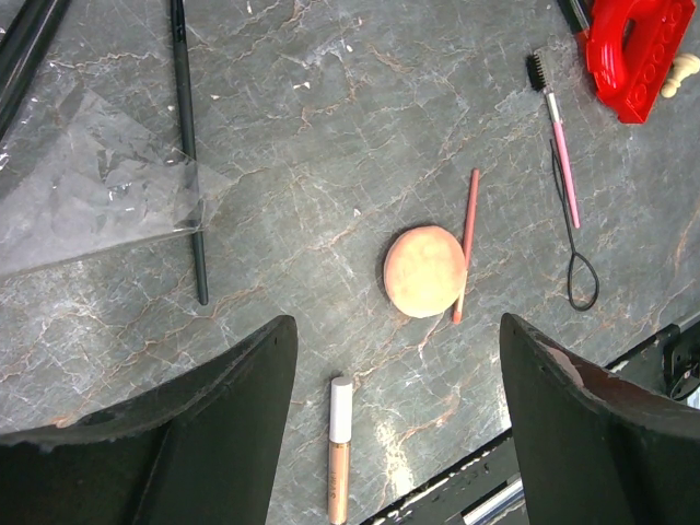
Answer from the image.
- Point x=27, y=181 to point x=518, y=82, how far (m)?
- 0.277 meters
- Between point x=666, y=143 and point x=289, y=288, what's closest to the camera?
- point x=289, y=288
- Tell me: point x=518, y=82 or point x=27, y=181, which is nearer the camera?
- point x=27, y=181
